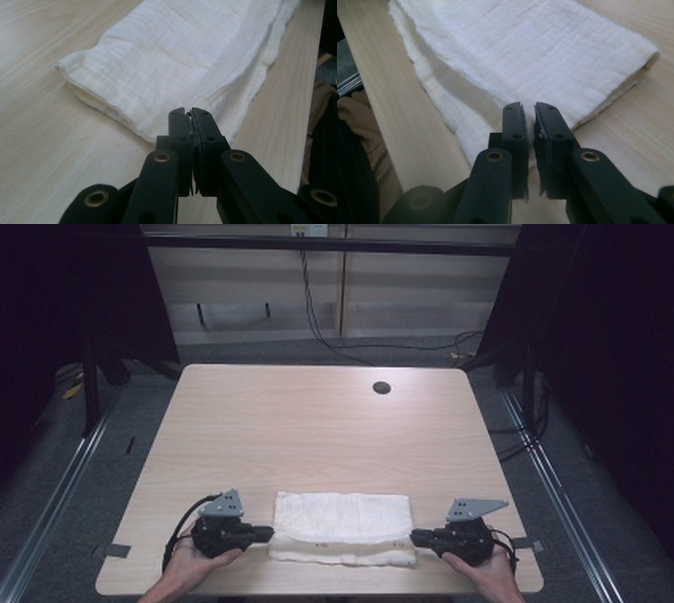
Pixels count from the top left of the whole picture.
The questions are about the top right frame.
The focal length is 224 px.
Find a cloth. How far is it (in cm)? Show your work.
Pixel: (522, 41)
Edges: (418, 78), (602, 16)
Size in the image = √((602 − 418)² + (78 − 16)²) = 194 px
Real size ≈ 15.7 cm
Depth = focal length × real size ÷ size in the image = 224 × 15.7 ÷ 194 = 18.1 cm
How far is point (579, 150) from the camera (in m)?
0.073
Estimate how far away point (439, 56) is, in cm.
18.5
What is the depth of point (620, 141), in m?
0.133
